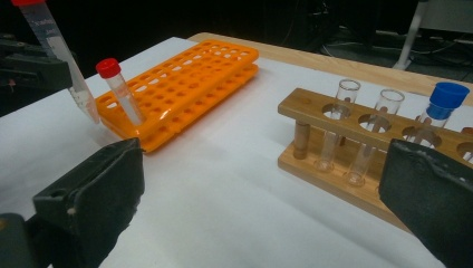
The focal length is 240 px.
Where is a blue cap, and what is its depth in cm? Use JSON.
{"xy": [451, 92], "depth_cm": 14.0}
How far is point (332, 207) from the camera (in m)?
0.226
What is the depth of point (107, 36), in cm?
108.4
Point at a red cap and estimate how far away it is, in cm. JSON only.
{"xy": [107, 67], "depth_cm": 23.0}
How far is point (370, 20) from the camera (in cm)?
145.1
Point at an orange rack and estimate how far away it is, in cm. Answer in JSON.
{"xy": [183, 86], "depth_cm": 33.5}
